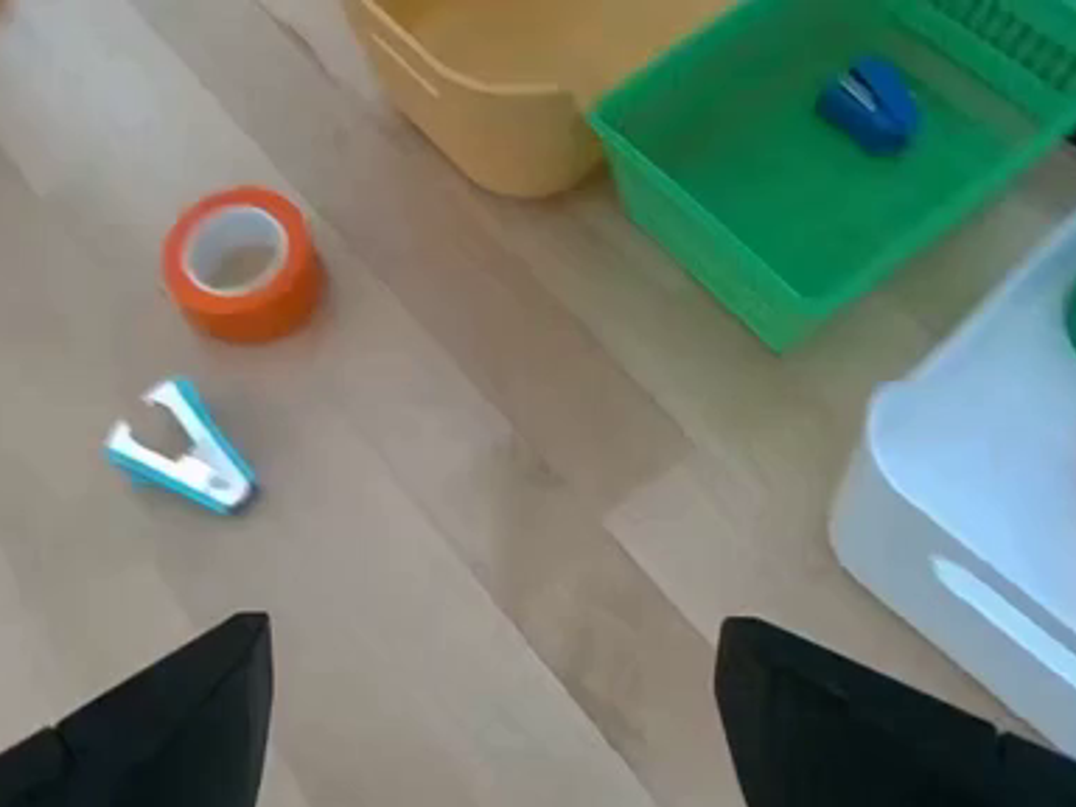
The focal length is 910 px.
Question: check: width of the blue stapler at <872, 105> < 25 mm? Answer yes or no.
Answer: No

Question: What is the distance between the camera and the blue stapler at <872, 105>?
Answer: 346 mm

